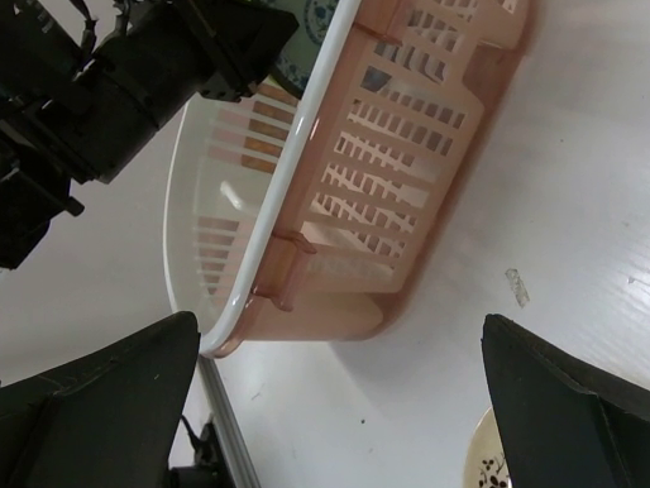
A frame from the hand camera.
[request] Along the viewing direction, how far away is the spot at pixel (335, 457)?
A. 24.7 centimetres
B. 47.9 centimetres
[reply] B
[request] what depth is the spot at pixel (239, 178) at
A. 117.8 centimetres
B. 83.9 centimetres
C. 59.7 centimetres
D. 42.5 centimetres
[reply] C
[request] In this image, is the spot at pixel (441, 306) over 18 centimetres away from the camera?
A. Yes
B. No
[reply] A
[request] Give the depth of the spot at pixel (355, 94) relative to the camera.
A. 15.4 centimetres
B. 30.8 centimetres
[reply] B
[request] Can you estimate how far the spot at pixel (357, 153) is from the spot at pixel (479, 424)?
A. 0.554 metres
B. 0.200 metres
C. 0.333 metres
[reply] B
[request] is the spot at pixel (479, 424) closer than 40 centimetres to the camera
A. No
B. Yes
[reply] B
